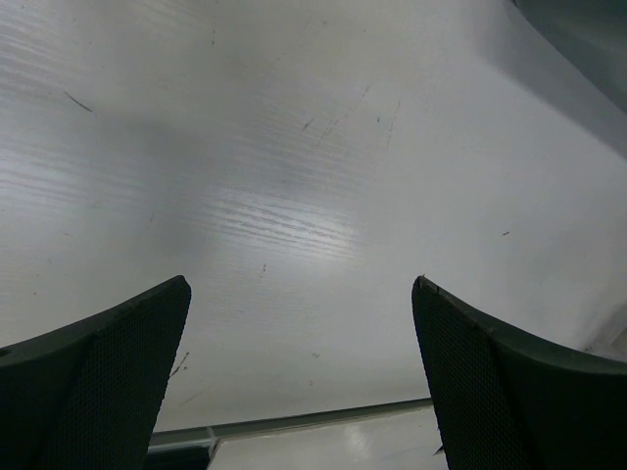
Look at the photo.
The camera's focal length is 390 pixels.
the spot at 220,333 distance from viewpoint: 28 cm
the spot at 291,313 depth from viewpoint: 30 cm
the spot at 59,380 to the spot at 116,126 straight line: 14 cm
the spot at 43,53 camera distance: 16 cm
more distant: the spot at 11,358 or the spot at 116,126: the spot at 116,126
